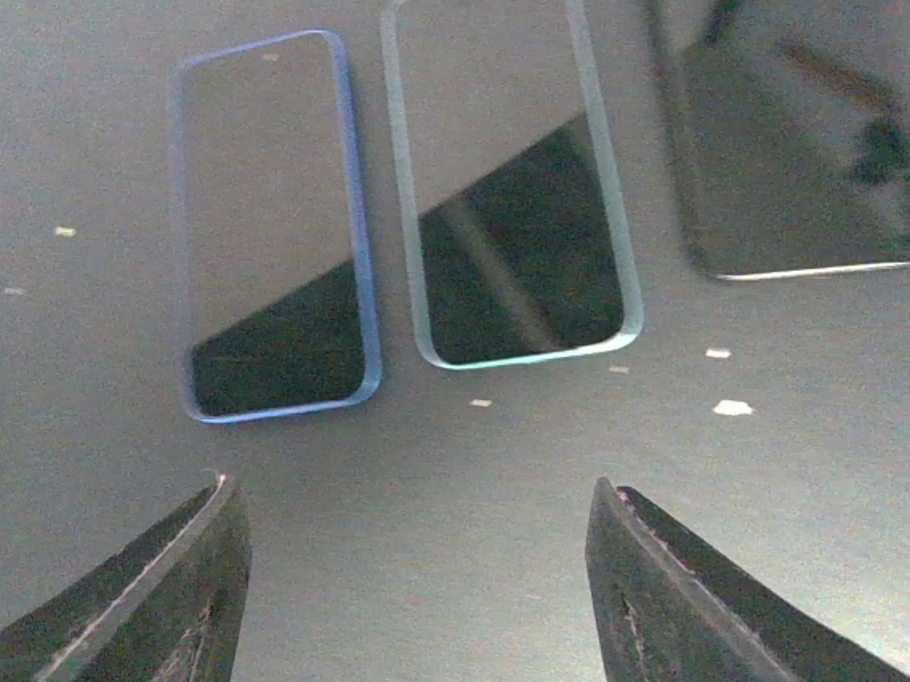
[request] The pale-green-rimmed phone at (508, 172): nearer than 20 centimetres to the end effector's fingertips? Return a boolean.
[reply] true
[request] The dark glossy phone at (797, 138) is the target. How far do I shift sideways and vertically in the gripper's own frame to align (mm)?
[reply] In the gripper's own frame, pointing the fingers straight at the dark glossy phone at (797, 138) calls for a shift of 127 millimetres to the right and 30 millimetres up.
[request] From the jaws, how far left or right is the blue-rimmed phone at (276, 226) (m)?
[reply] Roughly 0.055 metres to the left for the blue-rimmed phone at (276, 226).
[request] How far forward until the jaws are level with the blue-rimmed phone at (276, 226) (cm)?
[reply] About 15.6 centimetres.
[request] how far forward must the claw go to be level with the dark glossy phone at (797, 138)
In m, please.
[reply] Close to 0.143 metres.
